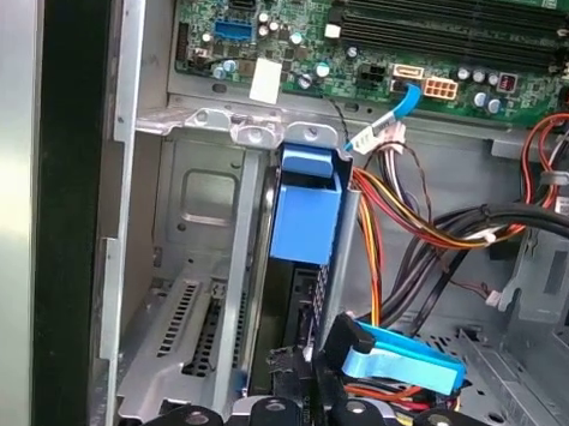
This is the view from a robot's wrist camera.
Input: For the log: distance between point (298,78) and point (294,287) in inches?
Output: Estimated: 6 inches.
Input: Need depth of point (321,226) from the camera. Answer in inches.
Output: Approximately 7 inches.
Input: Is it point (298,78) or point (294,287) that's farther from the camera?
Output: That's point (298,78).
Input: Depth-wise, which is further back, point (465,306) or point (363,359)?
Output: Probably point (465,306).
